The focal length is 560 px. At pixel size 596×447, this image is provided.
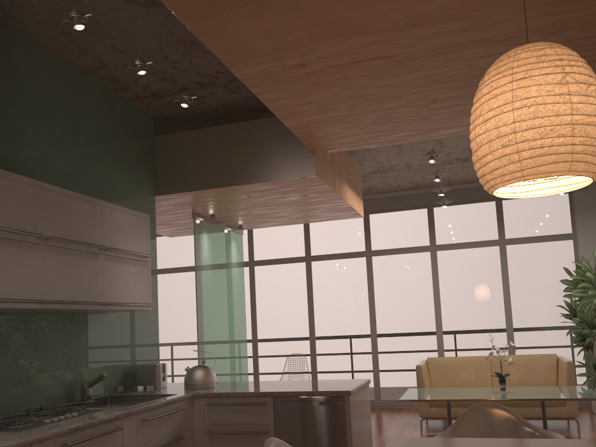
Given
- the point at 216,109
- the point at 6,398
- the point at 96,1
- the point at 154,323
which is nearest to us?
the point at 6,398

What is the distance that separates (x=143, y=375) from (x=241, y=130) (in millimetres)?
2286

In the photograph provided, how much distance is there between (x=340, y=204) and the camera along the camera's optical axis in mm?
6041

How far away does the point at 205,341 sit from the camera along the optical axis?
5970 mm

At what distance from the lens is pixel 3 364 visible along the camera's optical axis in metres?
3.36

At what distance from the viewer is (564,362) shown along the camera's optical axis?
639 cm

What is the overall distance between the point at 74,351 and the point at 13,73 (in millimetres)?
1920

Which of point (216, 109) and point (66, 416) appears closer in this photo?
point (66, 416)

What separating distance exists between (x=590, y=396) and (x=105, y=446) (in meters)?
4.34

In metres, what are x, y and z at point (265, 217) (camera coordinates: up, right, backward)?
(0.07, -0.37, -6.53)

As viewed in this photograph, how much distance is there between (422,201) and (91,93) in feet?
18.6

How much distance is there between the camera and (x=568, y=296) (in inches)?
307

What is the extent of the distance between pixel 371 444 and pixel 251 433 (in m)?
1.04

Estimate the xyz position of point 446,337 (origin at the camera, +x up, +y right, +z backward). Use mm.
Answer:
(-1743, 2275, -8482)

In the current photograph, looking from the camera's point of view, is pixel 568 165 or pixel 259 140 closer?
pixel 568 165

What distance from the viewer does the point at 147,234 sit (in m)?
4.36

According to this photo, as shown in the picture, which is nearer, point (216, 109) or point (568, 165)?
point (568, 165)

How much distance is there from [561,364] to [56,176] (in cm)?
585

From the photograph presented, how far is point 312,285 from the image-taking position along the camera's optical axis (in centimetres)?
924

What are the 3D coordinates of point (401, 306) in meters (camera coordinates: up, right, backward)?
(-1.30, 1.63, -8.76)

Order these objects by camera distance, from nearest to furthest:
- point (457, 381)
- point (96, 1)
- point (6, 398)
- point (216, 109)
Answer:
point (6, 398) < point (96, 1) < point (216, 109) < point (457, 381)

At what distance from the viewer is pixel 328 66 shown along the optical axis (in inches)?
127

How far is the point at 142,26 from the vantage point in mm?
3878
